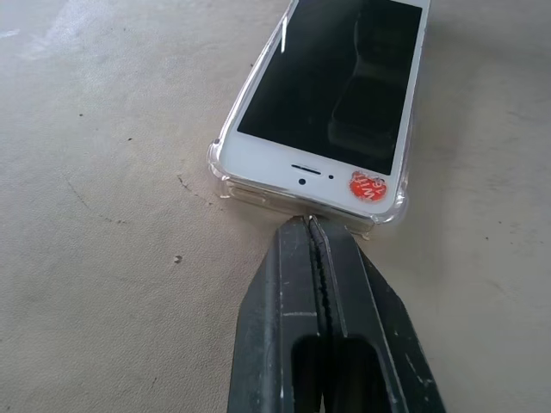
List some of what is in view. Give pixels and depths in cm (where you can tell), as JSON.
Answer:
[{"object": "clear plastic phone case", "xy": [225, 182]}, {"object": "small red sticker", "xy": [368, 186], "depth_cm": 10.2}]

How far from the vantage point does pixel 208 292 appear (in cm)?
9.0

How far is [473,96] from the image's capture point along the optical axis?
0.435 ft

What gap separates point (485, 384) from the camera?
82 millimetres

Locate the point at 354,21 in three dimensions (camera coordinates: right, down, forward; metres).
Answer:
(0.032, -0.076, 0.137)

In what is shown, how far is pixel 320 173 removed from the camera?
0.338ft

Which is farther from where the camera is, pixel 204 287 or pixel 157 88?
pixel 157 88

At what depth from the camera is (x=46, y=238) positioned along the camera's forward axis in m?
0.096

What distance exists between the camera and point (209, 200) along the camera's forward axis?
0.106m

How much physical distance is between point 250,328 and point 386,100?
0.307ft

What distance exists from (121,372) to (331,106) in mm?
100

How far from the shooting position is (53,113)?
119 mm

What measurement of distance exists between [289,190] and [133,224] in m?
0.047

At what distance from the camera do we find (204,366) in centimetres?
8.1

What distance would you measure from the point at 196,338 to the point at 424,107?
0.114 meters

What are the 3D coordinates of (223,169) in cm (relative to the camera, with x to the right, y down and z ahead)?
(-1.5, -1.1, 10.1)

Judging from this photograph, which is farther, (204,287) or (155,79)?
(155,79)

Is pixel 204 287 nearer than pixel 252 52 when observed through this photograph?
Yes
